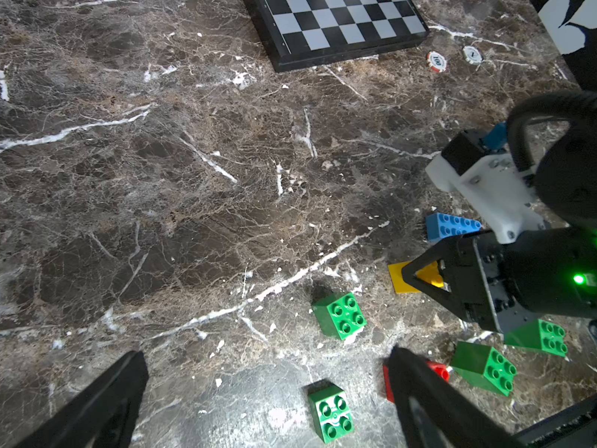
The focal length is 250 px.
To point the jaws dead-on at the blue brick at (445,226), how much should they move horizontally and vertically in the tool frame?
Shift 23.4 centimeters right and 6.6 centimeters down.

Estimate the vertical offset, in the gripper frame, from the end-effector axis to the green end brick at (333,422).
Shift 17.4 centimeters down.

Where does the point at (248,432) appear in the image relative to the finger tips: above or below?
In the image, the point at (248,432) is below the finger tips.

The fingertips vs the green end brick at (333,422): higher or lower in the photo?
In the photo, the fingertips appear higher than the green end brick at (333,422).

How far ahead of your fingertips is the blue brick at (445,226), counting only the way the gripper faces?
21.9 centimeters ahead.

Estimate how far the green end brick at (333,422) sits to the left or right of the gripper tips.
Probably 6.5 centimeters right.

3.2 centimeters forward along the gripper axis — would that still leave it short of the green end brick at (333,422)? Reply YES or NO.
YES

